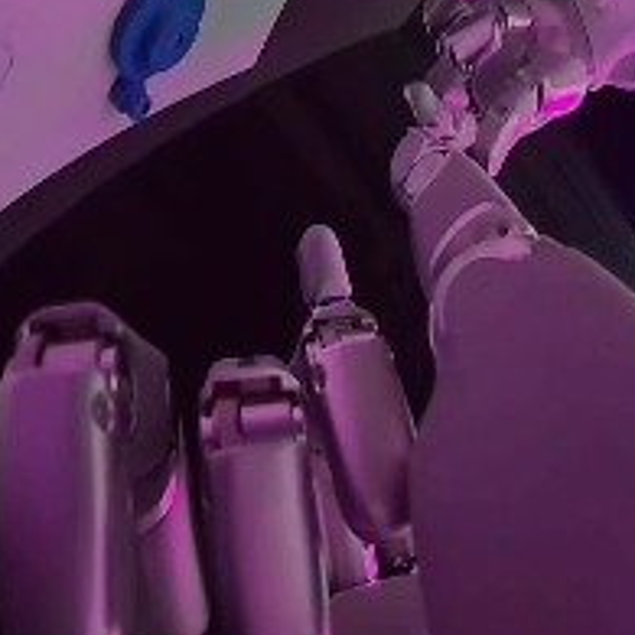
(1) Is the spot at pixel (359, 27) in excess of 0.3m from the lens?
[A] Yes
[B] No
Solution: A
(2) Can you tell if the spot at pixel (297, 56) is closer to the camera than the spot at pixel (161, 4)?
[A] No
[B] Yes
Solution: A
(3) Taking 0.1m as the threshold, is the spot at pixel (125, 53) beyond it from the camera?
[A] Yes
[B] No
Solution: A
